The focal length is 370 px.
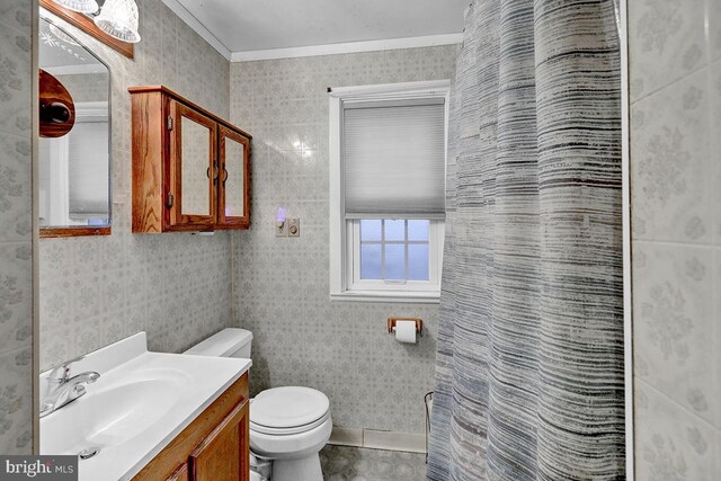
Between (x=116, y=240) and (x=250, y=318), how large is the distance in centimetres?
105

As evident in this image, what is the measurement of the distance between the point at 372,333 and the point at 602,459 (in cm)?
172

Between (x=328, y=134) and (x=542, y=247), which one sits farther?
(x=328, y=134)

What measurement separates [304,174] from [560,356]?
1927 mm

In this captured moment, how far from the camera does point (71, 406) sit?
1.14 meters

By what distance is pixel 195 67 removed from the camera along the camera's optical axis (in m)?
1.98

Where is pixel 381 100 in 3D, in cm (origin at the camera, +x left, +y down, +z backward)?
(-12, -84, -224)

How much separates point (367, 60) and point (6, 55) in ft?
6.44

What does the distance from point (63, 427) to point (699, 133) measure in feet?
5.08

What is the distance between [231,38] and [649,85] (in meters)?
2.27

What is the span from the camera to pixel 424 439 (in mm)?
2209

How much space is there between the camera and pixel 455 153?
4.24 ft

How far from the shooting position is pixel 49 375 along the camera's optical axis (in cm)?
113

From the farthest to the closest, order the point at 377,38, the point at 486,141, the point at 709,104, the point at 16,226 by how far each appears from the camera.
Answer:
the point at 377,38
the point at 486,141
the point at 16,226
the point at 709,104

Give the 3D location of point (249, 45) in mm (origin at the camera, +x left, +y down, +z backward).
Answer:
(672, -1181, -2270)

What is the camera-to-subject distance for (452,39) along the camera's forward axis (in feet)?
7.03

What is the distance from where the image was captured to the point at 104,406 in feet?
4.08

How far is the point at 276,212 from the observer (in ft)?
7.63

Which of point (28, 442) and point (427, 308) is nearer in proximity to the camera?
point (28, 442)

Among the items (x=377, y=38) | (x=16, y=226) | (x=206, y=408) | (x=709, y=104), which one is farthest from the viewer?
(x=377, y=38)

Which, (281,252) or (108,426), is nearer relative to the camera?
(108,426)

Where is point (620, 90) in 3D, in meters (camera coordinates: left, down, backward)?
(-0.40, -0.23, -0.58)

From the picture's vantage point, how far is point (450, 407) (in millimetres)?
1233
